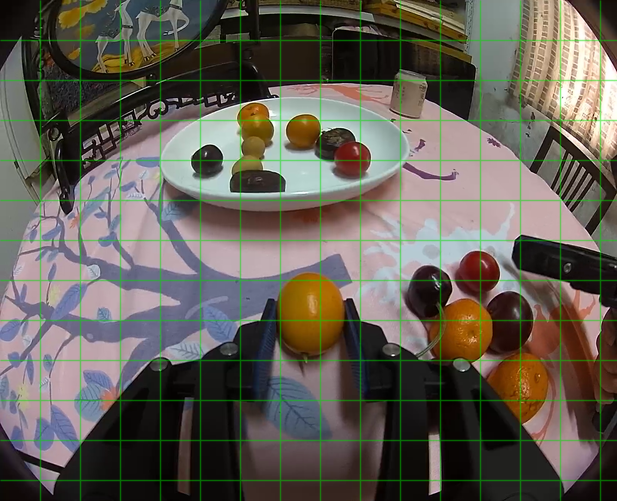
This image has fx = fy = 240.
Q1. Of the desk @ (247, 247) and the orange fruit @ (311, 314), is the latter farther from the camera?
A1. No.

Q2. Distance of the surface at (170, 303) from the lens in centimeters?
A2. Looks like 12.9 cm.

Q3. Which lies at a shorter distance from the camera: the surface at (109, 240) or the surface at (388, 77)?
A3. The closer one is the surface at (109, 240).

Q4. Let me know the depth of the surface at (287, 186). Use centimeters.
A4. It's roughly 19.8 cm from the lens.

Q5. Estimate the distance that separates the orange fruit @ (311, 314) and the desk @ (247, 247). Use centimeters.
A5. Somewhere around 8.0 cm.

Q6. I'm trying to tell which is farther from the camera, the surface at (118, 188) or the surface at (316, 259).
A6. That would be the surface at (118, 188).

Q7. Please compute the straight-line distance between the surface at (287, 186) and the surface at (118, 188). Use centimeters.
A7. That's roughly 21.0 cm.

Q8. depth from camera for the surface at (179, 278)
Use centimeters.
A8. Close to 14.1 cm.

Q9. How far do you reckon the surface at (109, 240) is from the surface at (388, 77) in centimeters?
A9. 244.3 cm

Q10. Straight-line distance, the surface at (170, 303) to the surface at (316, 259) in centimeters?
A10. The distance is about 10.0 cm.

